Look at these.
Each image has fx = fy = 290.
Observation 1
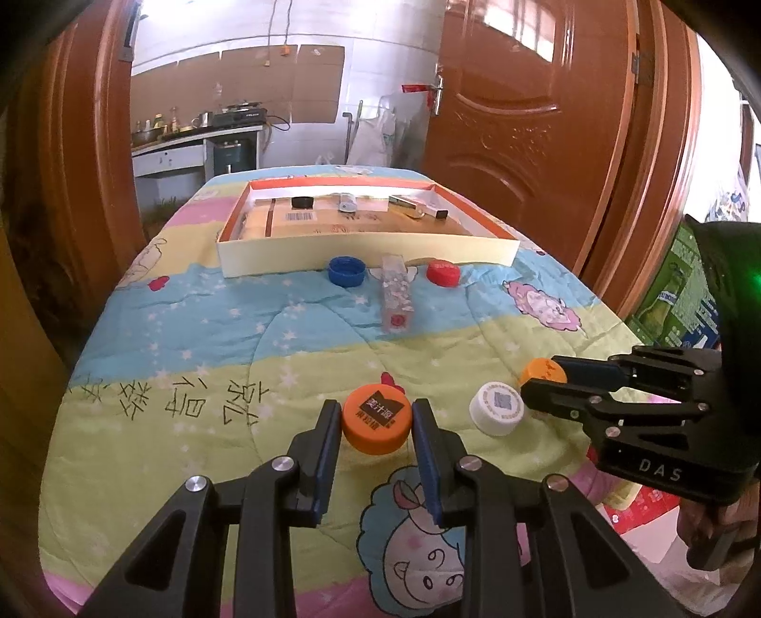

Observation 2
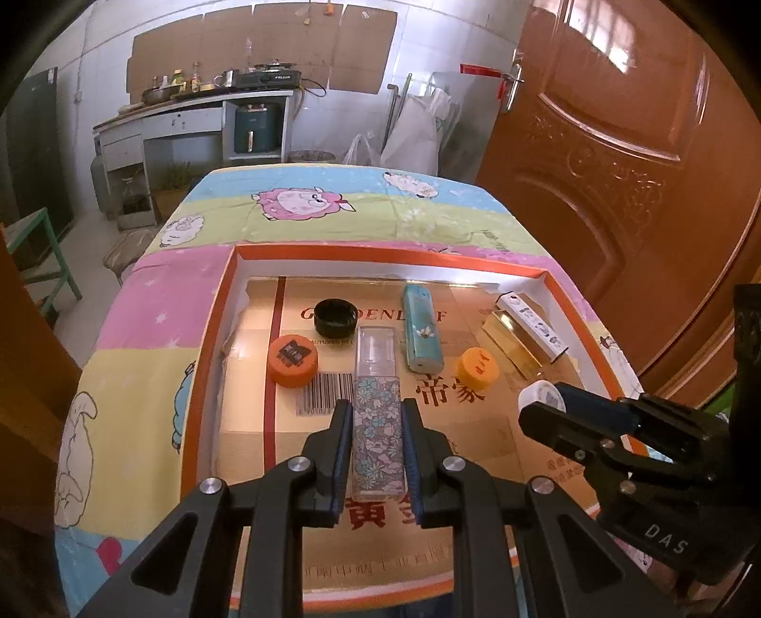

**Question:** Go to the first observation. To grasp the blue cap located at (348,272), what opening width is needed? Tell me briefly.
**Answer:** 0.033 m, roughly.

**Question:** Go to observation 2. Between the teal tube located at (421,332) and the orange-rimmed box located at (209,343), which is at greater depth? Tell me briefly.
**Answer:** The more distant is the teal tube.

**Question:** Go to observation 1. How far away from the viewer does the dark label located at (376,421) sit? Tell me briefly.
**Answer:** About 0.113 m from the camera.

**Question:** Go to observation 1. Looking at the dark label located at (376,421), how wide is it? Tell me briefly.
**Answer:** About 0.014 m, judging by the image.

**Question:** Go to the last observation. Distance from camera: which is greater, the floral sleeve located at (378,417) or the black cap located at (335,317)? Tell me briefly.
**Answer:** I think the black cap.

